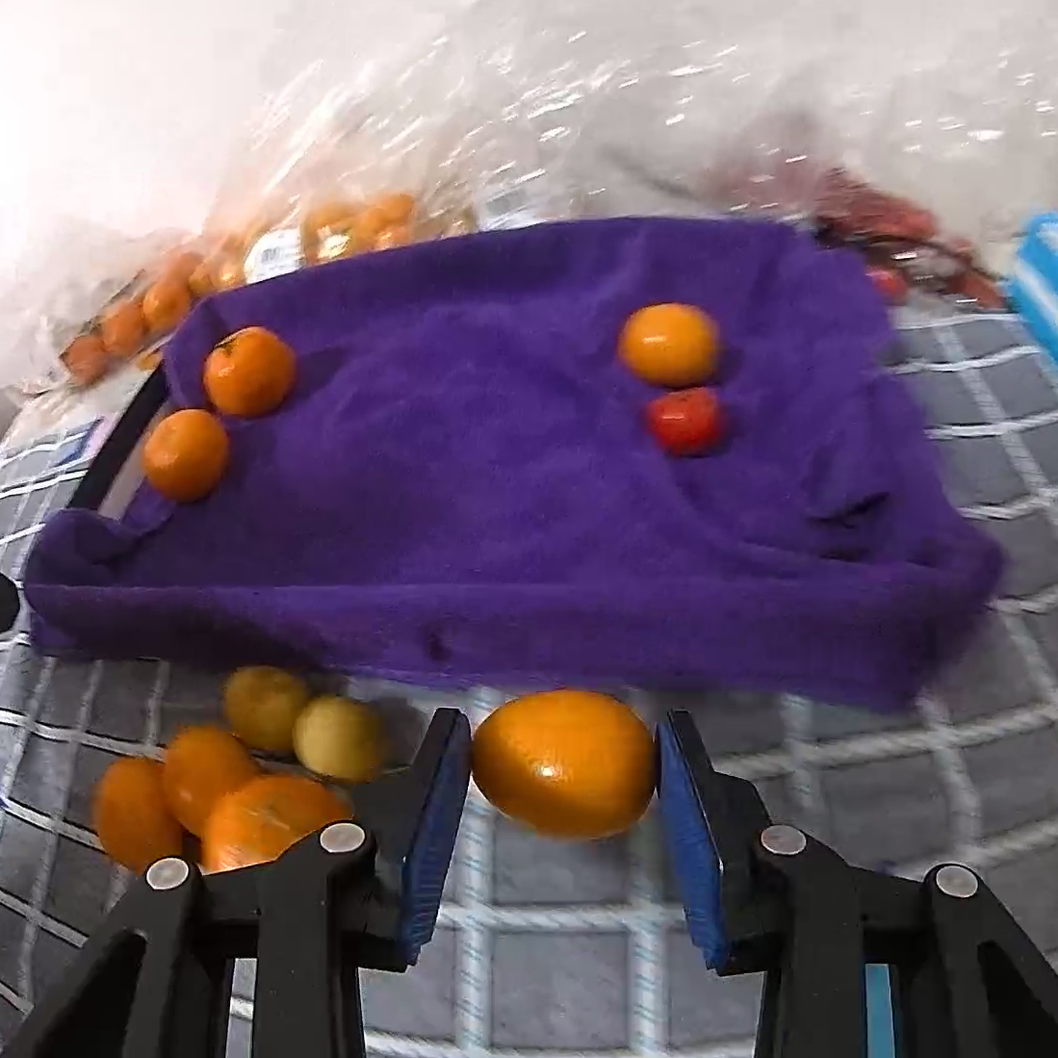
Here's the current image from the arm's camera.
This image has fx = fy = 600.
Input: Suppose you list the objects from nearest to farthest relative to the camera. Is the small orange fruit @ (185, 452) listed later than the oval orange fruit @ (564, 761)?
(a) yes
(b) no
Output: a
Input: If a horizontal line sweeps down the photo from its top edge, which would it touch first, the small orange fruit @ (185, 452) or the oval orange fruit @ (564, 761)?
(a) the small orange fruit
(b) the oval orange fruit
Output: a
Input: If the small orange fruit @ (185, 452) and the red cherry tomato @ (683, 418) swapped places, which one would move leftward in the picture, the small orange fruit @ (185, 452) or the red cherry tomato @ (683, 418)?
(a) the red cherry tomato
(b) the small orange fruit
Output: a
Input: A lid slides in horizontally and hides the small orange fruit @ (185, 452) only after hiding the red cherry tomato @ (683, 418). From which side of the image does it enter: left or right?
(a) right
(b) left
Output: a
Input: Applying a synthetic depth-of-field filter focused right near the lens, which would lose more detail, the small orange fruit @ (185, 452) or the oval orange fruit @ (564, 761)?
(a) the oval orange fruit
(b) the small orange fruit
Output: b
